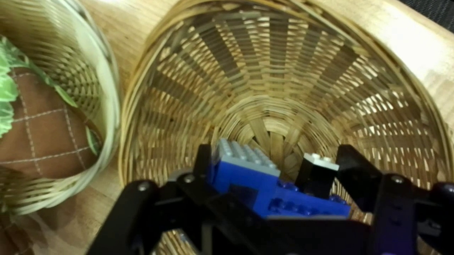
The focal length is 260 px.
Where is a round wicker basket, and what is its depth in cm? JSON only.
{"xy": [283, 53], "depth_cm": 14.7}
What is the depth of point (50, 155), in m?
0.150
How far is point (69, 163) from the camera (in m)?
0.156
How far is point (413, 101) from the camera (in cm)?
12.6
